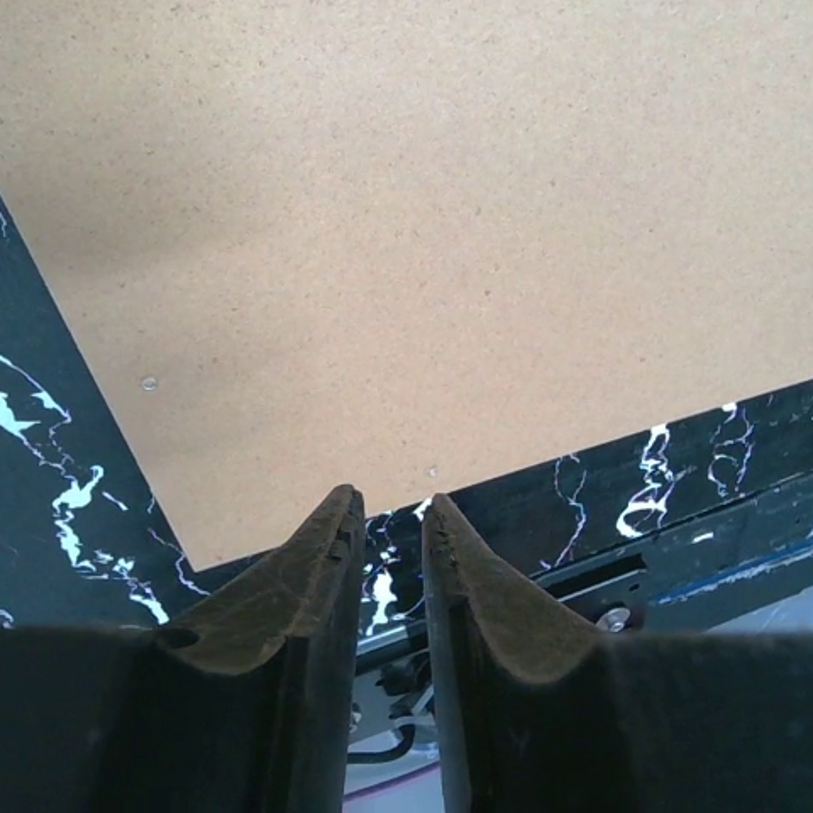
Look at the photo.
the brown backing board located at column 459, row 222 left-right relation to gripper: right
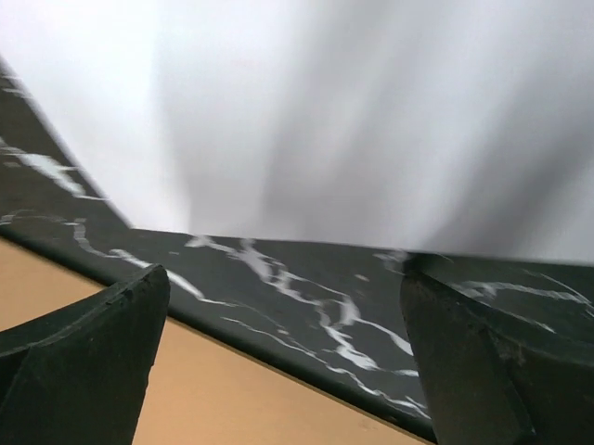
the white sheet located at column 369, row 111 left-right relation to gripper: right
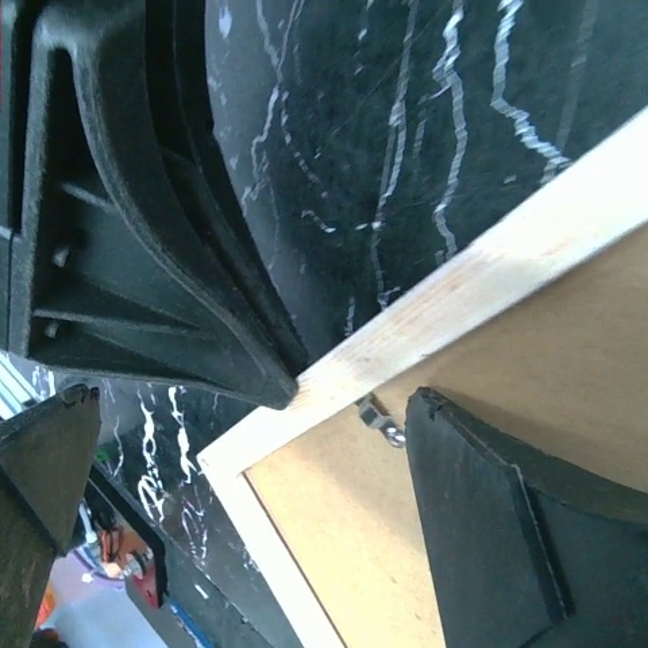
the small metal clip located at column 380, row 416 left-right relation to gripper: right
